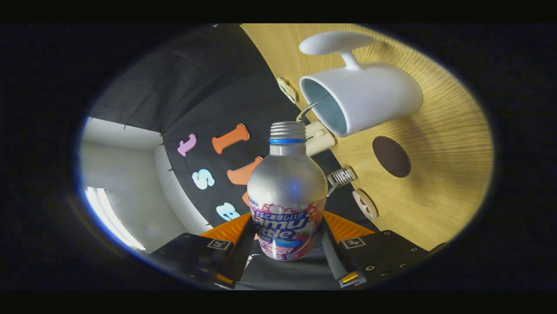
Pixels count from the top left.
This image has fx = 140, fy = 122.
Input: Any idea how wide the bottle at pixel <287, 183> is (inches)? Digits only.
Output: 2.4
